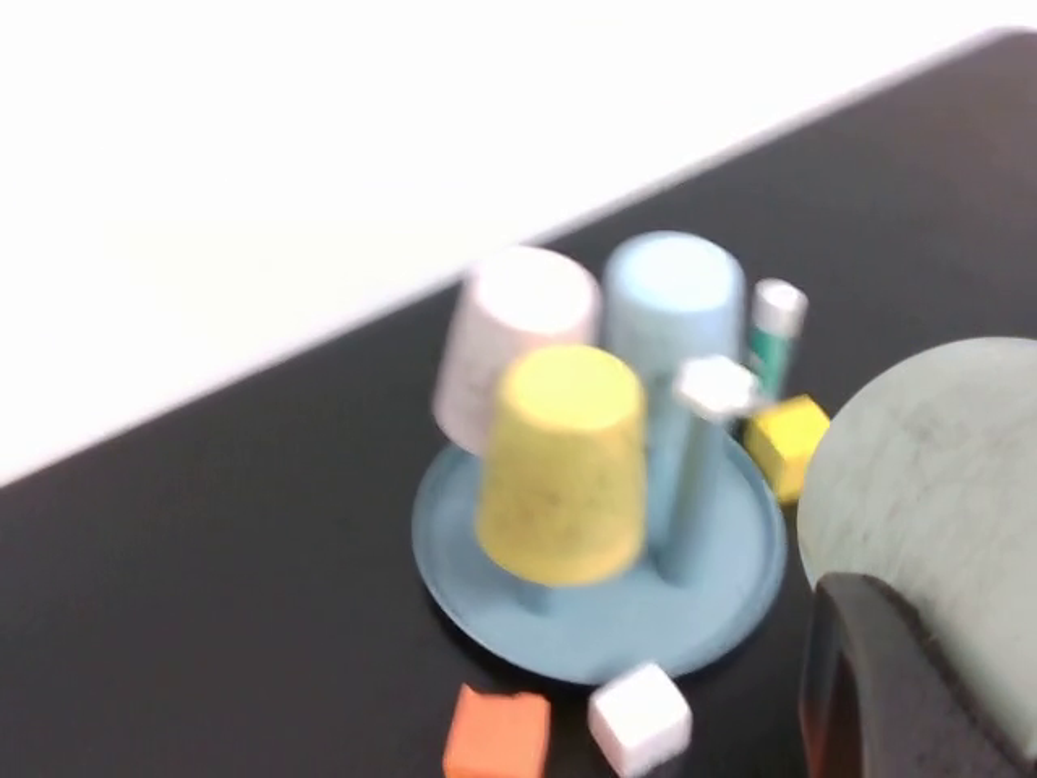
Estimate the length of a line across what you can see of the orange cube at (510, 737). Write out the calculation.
Real size: about 3.9 cm
Opposite edges: (451, 731), (546, 742)
Size in pixels = sqrt((546 - 451)^2 + (742 - 731)^2) = 96 px
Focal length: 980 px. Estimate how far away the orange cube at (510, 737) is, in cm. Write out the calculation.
Depth = focal length * real size / size in pixels = 980 * 3.9 / 96 = 39.8 cm
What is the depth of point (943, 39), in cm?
97.0
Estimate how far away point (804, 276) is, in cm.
69.6
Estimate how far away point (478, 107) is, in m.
0.635
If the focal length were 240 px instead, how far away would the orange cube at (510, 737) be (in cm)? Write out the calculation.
Depth = focal length * real size / size in pixels = 240 * 3.9 / 96 = 9.8 cm
